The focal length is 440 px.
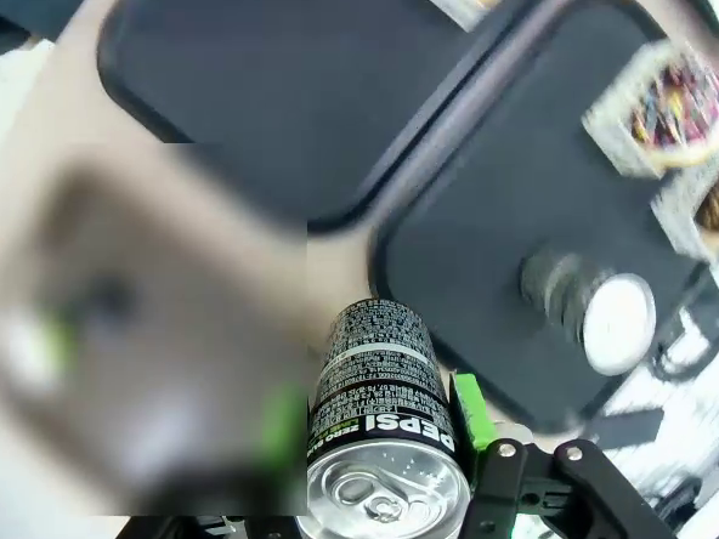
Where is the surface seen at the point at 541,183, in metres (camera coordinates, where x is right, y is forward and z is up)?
(0.139, 0.314, 0.066)

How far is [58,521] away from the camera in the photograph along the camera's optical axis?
0.400m

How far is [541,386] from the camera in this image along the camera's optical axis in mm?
354

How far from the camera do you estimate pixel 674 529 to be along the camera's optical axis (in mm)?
569

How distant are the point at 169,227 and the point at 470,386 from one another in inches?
10.52

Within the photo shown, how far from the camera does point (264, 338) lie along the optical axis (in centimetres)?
33.7

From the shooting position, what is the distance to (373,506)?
0.099m

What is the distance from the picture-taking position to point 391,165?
31.0 centimetres

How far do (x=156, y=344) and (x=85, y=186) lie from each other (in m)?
0.143

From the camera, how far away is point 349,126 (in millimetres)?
303

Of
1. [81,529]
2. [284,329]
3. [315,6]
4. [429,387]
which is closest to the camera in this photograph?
[429,387]

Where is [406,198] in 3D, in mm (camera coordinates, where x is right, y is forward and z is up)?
(34, 315, 51)

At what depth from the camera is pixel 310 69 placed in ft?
0.958

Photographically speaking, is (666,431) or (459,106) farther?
(666,431)

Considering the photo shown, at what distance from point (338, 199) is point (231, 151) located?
0.283 feet

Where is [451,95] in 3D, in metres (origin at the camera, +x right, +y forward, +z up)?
(0.067, 0.298, 0.126)

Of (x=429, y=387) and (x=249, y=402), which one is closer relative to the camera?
(x=429, y=387)

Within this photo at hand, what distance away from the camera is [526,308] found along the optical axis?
33.8 cm

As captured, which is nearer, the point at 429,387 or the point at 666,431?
the point at 429,387

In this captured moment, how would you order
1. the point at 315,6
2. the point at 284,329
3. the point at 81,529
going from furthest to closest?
the point at 81,529
the point at 284,329
the point at 315,6

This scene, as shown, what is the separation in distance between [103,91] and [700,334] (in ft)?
2.530

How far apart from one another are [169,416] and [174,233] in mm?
166

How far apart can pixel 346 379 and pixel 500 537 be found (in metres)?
0.065
